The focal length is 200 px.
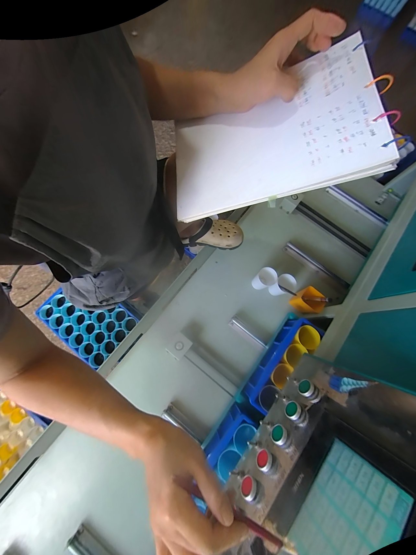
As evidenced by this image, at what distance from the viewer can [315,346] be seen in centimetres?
54.5

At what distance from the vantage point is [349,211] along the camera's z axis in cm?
82.9

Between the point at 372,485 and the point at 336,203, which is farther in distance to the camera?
the point at 336,203

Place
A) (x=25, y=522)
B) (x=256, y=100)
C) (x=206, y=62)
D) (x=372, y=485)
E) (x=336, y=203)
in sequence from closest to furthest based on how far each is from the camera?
(x=372, y=485) < (x=256, y=100) < (x=25, y=522) < (x=336, y=203) < (x=206, y=62)

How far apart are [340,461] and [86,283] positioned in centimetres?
48.3

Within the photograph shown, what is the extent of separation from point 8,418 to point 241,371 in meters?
1.121

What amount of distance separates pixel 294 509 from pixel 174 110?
23.91 inches

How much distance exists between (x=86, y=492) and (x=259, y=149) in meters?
0.946

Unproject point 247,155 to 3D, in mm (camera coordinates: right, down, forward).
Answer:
(60, -187, 303)

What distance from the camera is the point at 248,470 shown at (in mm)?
340

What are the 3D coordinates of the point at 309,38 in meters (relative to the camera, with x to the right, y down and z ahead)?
(0.141, -0.332, 0.274)

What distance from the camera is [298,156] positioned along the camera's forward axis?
0.276 m

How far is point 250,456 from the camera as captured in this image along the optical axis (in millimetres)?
350

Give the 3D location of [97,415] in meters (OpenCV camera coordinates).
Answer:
(-0.139, 0.174, 0.249)

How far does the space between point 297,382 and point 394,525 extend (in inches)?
7.65

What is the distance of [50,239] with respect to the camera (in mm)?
182

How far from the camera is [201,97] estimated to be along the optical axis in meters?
0.308

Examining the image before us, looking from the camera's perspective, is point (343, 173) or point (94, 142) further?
point (343, 173)

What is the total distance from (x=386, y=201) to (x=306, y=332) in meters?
0.731

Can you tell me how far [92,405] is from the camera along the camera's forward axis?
255 mm

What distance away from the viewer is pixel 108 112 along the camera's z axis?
0.201 meters

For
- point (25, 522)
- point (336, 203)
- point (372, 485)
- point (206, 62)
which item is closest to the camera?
point (372, 485)
